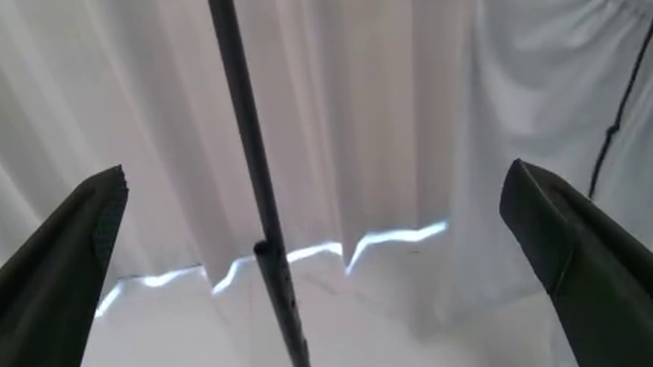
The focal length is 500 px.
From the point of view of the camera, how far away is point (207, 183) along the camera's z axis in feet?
4.272

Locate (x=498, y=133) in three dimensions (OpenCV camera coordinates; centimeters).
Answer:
(21.4, -6.3, 65.2)

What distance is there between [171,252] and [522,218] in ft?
4.471

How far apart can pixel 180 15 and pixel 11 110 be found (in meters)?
0.437

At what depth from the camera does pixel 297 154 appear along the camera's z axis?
129.0 cm

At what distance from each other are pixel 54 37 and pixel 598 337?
1.083 meters

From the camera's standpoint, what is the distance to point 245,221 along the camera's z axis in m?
1.413

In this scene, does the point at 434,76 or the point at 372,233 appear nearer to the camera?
the point at 434,76

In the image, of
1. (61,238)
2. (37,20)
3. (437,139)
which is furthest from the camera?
(437,139)

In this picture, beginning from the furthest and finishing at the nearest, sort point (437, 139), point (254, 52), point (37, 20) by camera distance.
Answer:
point (437, 139)
point (254, 52)
point (37, 20)

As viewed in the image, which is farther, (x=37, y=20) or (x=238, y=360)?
(x=238, y=360)

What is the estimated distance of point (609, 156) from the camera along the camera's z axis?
0.537 meters

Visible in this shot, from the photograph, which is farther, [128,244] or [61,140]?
[128,244]

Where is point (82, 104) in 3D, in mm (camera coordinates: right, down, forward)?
(-544, -177, 1061)

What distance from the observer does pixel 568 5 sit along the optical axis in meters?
0.503

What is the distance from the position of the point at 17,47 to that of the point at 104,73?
0.174m

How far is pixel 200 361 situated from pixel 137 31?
2.753ft

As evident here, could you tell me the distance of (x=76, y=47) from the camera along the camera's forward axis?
38.57 inches

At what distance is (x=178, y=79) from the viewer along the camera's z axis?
3.643 ft

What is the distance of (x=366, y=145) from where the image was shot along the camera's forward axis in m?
1.326

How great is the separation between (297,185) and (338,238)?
0.215m

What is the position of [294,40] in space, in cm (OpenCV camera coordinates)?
(-7.2, -31.3, 109.2)

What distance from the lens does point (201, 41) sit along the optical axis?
106.2 cm
